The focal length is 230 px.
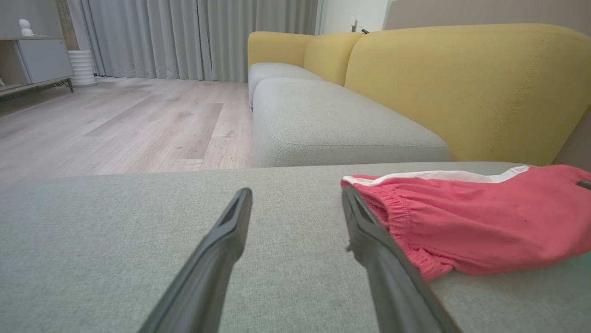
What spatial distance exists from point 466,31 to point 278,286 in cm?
95.2

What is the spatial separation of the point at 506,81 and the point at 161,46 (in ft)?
11.764

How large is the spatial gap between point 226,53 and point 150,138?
7.633ft

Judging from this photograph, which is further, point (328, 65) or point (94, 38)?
point (94, 38)

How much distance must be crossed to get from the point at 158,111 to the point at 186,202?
74.37 inches

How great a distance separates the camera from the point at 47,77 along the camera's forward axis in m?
1.752

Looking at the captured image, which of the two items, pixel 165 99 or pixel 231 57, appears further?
pixel 231 57

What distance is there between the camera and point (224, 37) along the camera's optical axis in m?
2.995

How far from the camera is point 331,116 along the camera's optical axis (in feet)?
2.227

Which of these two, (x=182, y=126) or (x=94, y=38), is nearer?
(x=182, y=126)

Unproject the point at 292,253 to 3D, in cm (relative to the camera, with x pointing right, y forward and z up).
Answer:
(-0.3, 19.8, -6.7)

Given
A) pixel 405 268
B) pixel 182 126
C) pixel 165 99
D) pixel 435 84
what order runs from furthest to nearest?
pixel 165 99, pixel 182 126, pixel 435 84, pixel 405 268

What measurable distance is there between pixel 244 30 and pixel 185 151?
259.2cm

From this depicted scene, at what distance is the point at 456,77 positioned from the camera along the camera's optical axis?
69.1 centimetres

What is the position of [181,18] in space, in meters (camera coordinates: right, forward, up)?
(-1.445, 2.793, 2.017)

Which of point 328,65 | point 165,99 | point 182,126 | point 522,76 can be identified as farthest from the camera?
point 165,99

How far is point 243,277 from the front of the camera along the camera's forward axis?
0.174 meters

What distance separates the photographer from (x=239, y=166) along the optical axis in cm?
110.2

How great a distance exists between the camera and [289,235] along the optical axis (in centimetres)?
21.7

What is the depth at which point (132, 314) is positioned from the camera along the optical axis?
0.473 ft

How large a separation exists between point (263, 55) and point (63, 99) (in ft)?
6.363

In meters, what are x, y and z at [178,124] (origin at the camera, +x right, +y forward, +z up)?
(-0.812, 1.556, 0.365)

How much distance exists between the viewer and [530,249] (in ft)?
0.575
